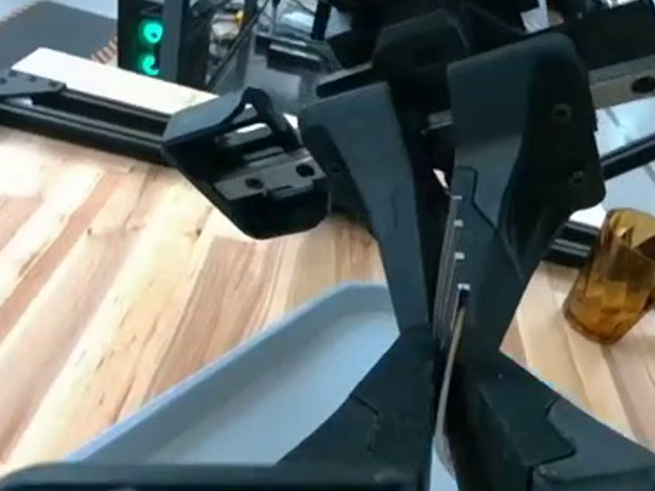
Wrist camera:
**Question:** The point at x=56, y=16 or the point at x=135, y=47, which one's closer?
**Answer:** the point at x=135, y=47

**Question:** How far away does the point at x=220, y=82 sit from the point where this was shot?
**Answer:** about 2.3 meters

**Question:** Tell me which of the point at x=443, y=417 and the point at x=208, y=11 is more distant from the lens.
**Answer:** the point at x=208, y=11

**Question:** Compute the depth of the point at x=147, y=42 in camera coordinates.
**Answer:** about 2.1 meters

**Question:** How far is the point at x=220, y=82 located from the point at x=519, y=242?
**Answer:** about 2.3 meters

